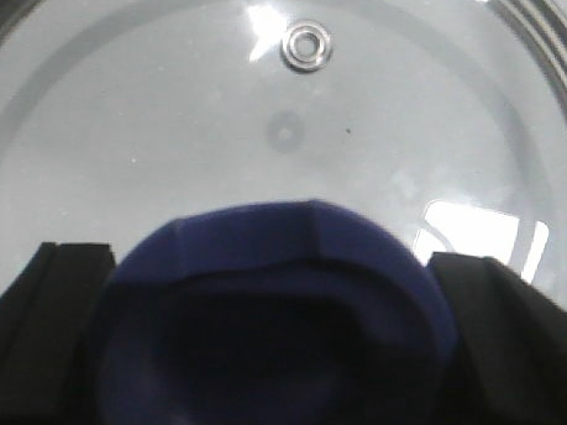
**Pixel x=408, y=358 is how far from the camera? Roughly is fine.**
The camera is 9 centimeters from pixel x=408, y=358.

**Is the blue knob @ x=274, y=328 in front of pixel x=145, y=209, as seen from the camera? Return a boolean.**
true

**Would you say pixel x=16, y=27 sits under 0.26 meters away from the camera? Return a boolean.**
true

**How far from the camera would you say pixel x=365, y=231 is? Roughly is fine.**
Looks like 8 centimeters.

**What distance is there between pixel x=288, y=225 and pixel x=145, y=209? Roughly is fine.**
That's roughly 9 centimeters.

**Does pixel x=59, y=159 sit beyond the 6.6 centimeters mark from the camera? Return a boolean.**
true

